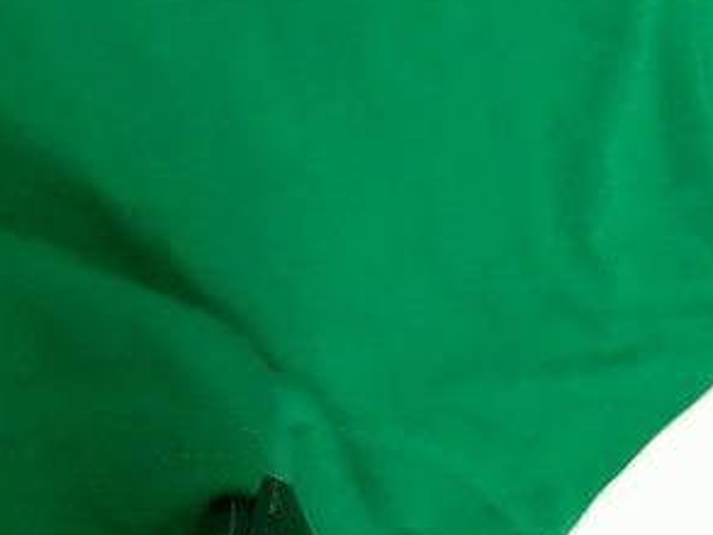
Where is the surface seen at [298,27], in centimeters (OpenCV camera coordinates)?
(-1.1, -4.2, 17.7)

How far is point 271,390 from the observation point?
20.1cm

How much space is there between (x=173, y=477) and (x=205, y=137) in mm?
62

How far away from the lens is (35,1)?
0.495 ft

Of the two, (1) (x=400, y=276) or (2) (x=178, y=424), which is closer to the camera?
(2) (x=178, y=424)

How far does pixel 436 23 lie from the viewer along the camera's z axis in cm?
19.2

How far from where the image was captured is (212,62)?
0.560 feet

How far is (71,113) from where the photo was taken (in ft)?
0.530

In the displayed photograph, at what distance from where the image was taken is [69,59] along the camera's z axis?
15.7cm

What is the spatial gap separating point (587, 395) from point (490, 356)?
34mm

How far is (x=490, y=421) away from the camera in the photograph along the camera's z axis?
242mm

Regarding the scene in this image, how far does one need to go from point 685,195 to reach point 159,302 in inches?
5.24

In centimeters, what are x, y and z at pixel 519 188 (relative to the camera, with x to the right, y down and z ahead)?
(3.5, -1.7, 21.8)

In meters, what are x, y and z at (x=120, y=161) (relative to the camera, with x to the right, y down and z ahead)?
(-0.042, -0.018, 0.170)

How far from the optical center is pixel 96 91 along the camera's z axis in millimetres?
162

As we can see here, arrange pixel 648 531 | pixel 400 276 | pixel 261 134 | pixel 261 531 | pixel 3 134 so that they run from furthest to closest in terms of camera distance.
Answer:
pixel 648 531, pixel 400 276, pixel 261 134, pixel 3 134, pixel 261 531

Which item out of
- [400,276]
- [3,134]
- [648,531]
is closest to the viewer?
[3,134]

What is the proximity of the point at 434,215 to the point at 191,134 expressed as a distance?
0.197 ft

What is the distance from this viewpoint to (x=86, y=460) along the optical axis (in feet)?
0.559

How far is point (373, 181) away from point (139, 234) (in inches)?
1.96

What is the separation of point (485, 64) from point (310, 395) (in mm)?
79

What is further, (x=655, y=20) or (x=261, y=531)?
(x=655, y=20)
